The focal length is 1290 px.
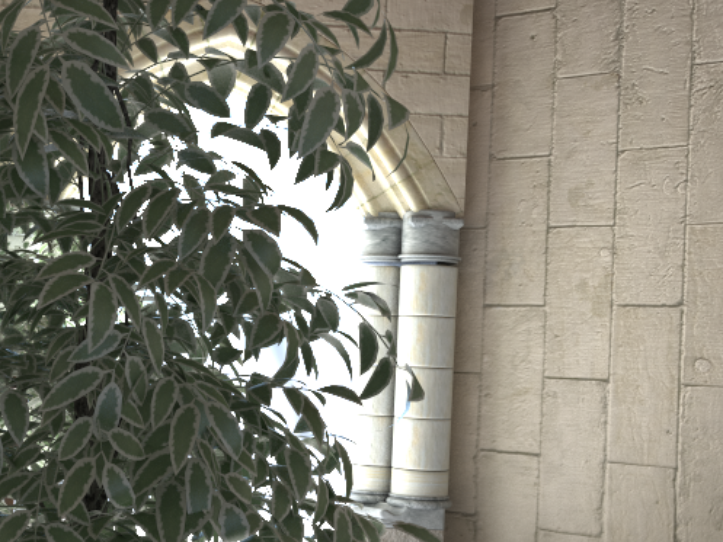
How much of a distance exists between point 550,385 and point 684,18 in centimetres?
167

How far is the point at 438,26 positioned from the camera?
599cm

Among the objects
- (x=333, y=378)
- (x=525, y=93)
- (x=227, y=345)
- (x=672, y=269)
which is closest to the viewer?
(x=227, y=345)

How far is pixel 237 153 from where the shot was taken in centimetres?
767

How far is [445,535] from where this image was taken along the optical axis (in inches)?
240

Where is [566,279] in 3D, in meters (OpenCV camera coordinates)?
(0.90, 0.04, 5.88)

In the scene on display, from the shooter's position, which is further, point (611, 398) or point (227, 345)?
point (611, 398)

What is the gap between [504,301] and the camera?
604cm

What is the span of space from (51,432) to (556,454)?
4772 mm

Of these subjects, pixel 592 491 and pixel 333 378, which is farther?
pixel 333 378

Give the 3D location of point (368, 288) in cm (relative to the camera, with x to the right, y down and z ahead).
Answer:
(3, 8, 603)

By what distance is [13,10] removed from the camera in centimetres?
123

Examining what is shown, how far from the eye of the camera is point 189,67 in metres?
5.92

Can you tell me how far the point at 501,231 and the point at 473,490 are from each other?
121cm

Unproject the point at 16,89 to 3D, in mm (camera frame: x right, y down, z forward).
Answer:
(-308, -163, 1141)

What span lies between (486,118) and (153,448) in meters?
5.10

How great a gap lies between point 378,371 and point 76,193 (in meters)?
4.57

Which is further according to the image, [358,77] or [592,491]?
[592,491]

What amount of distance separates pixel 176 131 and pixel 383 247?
4.53 meters

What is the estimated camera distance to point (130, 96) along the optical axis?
5.45ft

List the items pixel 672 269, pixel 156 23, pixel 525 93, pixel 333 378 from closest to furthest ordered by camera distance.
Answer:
pixel 156 23, pixel 672 269, pixel 525 93, pixel 333 378

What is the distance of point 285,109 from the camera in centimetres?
601

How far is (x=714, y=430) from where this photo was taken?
545 cm
